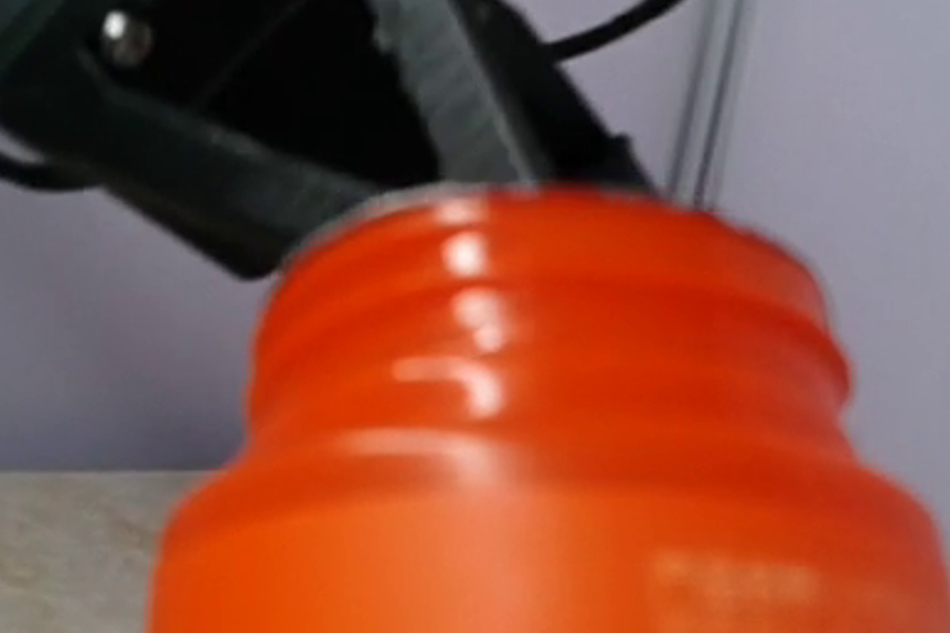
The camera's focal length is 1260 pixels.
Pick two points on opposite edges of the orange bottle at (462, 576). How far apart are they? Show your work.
Actual size ≈ 4.4 cm
Endpoints: (158, 576), (946, 576)
Apparent size = 946 − 158 = 788 px
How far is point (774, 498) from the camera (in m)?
0.061
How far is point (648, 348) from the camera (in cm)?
6.6
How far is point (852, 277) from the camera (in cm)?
82.4
